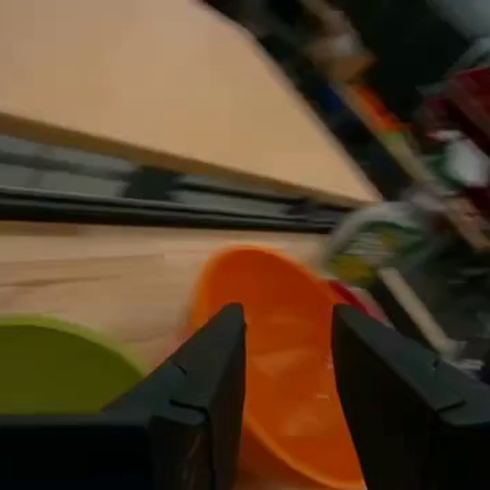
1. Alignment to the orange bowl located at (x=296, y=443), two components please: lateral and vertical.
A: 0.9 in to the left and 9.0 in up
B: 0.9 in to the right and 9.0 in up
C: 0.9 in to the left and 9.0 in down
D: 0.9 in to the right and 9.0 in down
D
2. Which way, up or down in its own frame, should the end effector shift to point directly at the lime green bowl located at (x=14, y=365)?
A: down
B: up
A
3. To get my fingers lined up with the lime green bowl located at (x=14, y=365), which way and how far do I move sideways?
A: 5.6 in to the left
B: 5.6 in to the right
A
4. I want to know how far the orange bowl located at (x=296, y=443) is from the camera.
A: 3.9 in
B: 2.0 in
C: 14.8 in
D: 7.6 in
C
